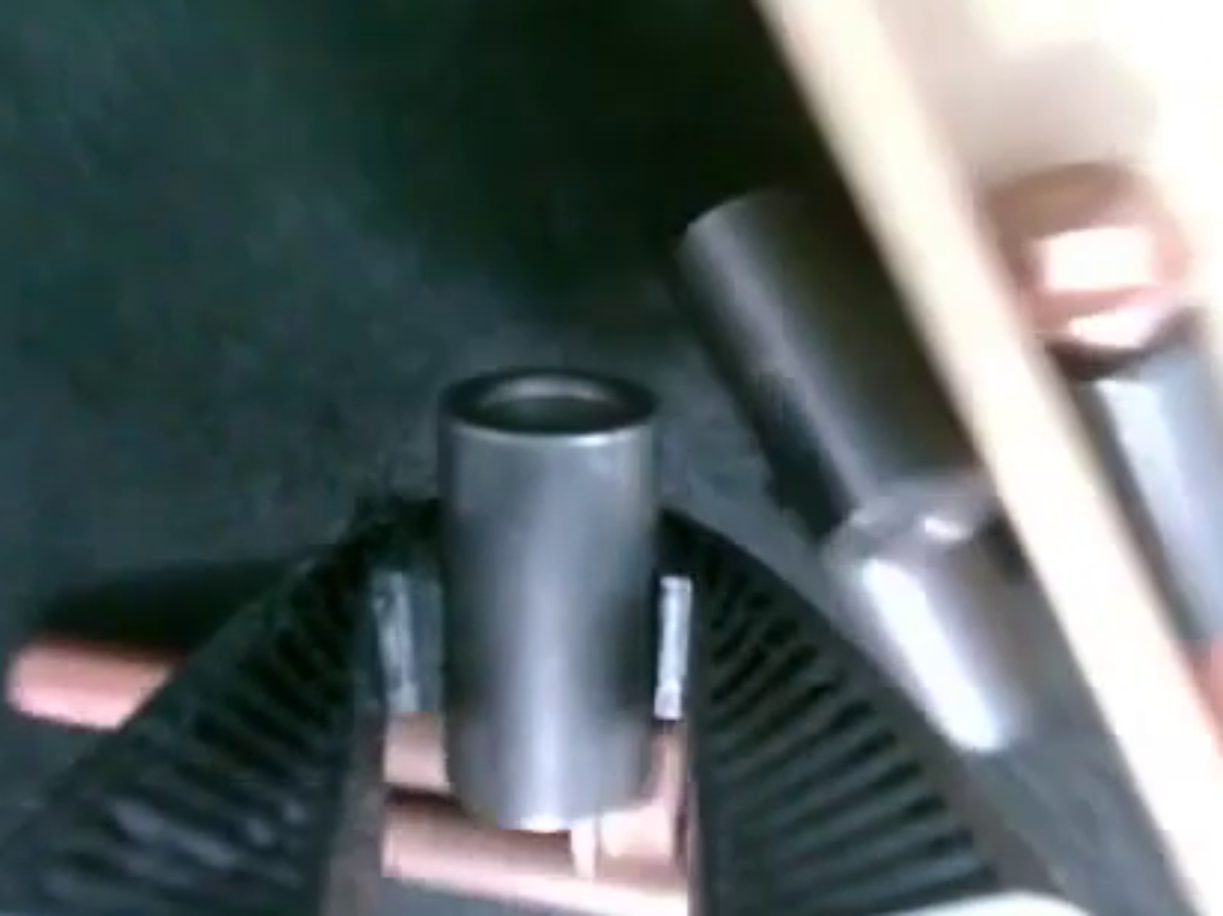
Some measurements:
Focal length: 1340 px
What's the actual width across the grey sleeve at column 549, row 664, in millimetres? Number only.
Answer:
19
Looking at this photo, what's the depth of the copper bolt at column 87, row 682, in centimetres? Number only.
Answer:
15.6
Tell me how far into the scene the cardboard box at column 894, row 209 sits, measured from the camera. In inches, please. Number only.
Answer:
4.4
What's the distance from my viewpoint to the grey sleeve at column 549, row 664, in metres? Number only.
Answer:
0.118
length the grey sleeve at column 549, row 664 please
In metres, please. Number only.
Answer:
0.042
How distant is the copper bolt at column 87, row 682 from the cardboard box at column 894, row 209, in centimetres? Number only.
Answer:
10.8
